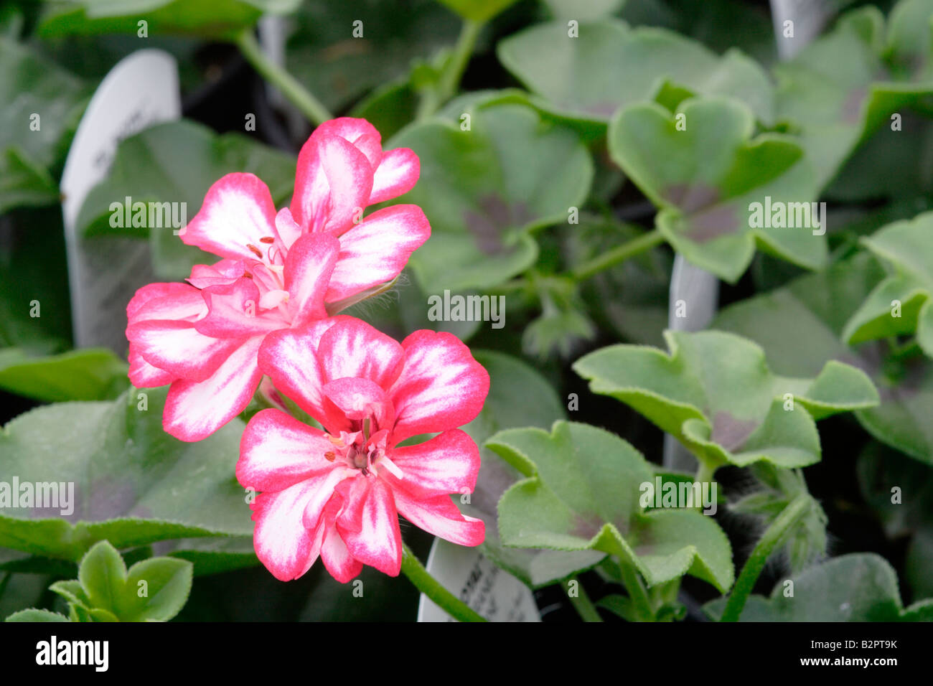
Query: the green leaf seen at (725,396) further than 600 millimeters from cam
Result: Nope.
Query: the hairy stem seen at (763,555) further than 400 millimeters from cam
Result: Nope.
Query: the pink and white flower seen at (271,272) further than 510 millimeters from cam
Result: Nope.
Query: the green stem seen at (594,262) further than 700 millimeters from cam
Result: Nope.
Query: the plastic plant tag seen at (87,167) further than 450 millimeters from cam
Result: Nope.
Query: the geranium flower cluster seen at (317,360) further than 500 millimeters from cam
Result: Nope.
